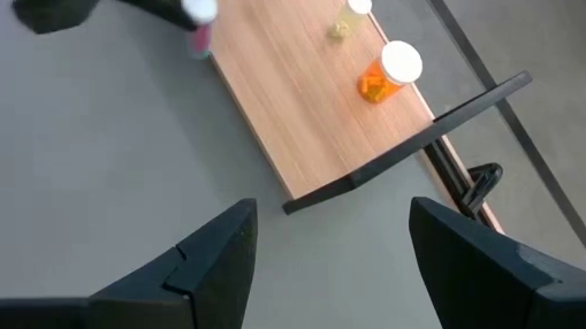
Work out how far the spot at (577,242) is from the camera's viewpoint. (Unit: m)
About 1.53m.
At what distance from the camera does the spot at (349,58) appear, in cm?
42cm.
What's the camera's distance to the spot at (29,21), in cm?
Its depth is about 22cm.
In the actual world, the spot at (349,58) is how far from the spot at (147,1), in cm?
That's roughly 23cm.
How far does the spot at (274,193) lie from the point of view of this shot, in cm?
Roughly 41cm.
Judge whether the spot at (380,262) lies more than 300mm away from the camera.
yep
